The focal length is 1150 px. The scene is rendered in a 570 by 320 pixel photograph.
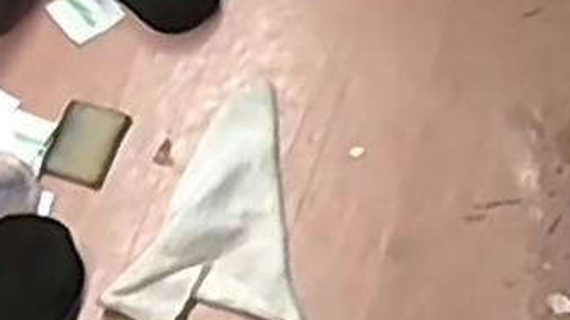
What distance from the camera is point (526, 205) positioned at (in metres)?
0.74

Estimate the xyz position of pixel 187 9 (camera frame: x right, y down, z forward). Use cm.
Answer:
(-7.1, -11.0, 83.8)

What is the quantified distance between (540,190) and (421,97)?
10.5cm

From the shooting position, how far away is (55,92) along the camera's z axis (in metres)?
0.81

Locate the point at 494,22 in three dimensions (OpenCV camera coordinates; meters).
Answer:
(0.147, -0.097, 0.811)

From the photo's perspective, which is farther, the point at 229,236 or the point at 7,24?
the point at 7,24

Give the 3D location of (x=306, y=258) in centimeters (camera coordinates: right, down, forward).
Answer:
(1.4, 6.3, 73.3)

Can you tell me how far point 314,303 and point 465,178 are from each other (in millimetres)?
131

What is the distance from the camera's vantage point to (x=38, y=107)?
803mm

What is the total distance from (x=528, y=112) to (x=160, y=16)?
0.27 m

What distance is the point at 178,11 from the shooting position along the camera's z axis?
33.02 inches

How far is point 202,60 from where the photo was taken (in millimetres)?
824

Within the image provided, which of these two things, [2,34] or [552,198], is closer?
[552,198]

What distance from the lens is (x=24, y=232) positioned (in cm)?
71.9

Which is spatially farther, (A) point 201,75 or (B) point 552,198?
(A) point 201,75

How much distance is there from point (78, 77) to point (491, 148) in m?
0.29

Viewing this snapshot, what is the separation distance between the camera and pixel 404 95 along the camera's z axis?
0.79 metres

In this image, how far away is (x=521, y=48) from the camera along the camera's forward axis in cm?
79.4

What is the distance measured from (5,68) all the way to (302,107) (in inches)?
8.48

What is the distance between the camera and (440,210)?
0.74 meters

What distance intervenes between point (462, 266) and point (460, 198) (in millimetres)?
48
